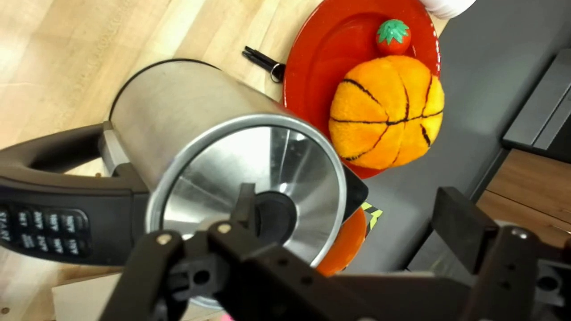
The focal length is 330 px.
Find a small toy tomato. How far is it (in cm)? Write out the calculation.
Position in the image: (393, 34)
Opposite edges: (377, 37), (411, 37)
Span in the image = 411 - 377 = 34 px
Actual span ≈ 4.2 cm
Depth = focal length · actual span / span in the image = 330 · 4.2 / 34 = 40.8 cm
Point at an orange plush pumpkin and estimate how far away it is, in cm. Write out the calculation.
Position in the image: (385, 121)
Opposite edges: (379, 169), (394, 56)
Span in the image = √((394 - 379)² + (169 - 56)²) = 114 px
Actual span ≈ 13.8 cm
Depth = focal length · actual span / span in the image = 330 · 13.8 / 114 = 39.9 cm
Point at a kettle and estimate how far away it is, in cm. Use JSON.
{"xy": [197, 137], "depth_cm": 15.6}
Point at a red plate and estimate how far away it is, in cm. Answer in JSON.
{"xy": [333, 45], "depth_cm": 41.6}
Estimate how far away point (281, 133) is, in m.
0.172
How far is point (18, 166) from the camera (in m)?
0.185
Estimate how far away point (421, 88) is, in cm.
37.6
